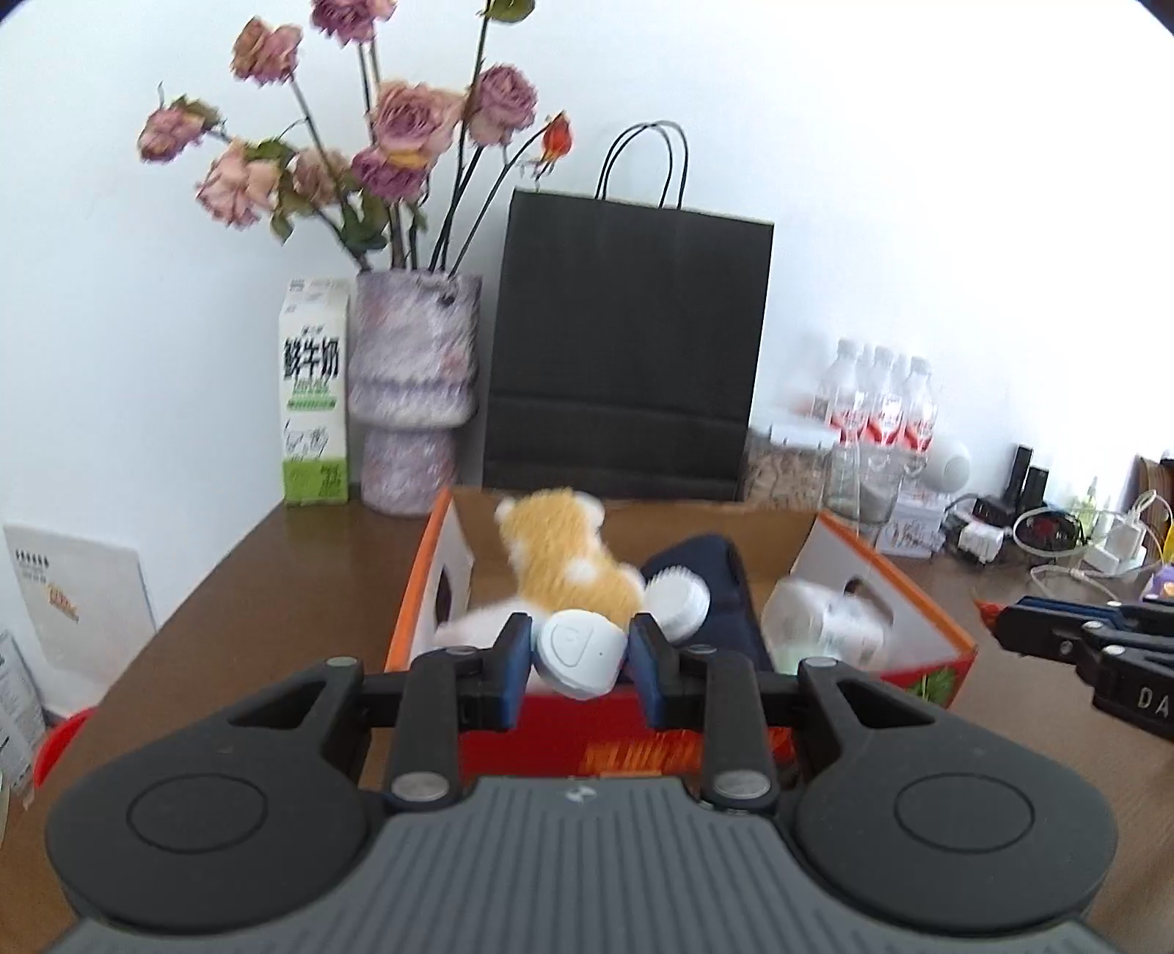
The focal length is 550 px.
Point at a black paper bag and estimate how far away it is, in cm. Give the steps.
Location: (624, 345)
Opposite edges: (492, 337), (756, 370)
Apparent span = √((756 - 492)² + (370 - 337)²) = 266 px
True span ≈ 25.4 cm
Distance from the camera = focal length · true span / apparent span = 550 · 25.4 / 266 = 52.5 cm
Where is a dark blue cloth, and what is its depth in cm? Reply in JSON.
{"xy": [723, 580], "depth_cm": 31.8}
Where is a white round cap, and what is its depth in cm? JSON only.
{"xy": [679, 598], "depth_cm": 30.2}
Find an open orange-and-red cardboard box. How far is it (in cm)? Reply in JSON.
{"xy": [423, 580], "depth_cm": 29.4}
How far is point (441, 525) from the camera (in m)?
0.369
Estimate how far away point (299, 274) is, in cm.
54.4
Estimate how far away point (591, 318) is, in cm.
49.2
